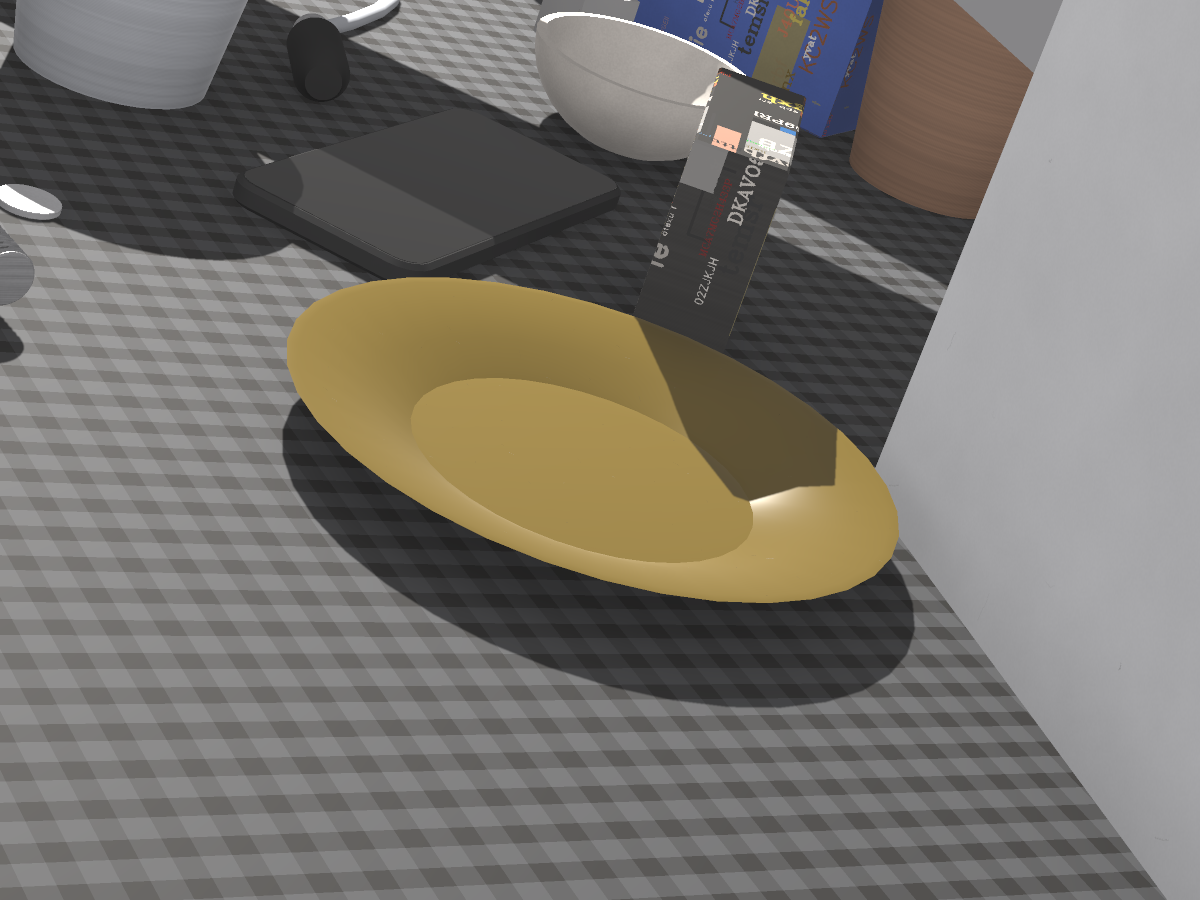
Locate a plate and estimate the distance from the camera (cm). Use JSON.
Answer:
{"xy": [592, 440], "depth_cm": 75.8}

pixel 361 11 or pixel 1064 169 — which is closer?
pixel 1064 169

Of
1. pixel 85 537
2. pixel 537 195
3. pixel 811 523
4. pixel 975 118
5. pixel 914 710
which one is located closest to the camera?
pixel 85 537

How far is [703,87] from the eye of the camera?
1021 millimetres

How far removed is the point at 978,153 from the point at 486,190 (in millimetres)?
224

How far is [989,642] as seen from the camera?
0.726 metres

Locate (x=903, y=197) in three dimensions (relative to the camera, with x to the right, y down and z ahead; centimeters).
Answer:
(11.2, -9.3, 103.9)

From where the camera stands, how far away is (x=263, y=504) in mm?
676

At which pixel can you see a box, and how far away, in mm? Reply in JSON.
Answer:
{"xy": [722, 209], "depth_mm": 798}

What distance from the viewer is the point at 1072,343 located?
0.709 meters

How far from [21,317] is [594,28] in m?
0.349

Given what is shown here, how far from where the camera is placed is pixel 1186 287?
668 millimetres

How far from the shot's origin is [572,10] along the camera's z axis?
1064 millimetres

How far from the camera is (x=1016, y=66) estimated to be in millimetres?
1007

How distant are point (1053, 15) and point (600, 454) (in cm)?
17.8

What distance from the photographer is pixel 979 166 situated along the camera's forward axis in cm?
103.1

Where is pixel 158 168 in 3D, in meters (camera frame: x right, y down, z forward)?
(-0.132, -0.084, 0.843)

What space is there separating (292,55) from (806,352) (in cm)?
20.6

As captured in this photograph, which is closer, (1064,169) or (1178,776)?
(1178,776)
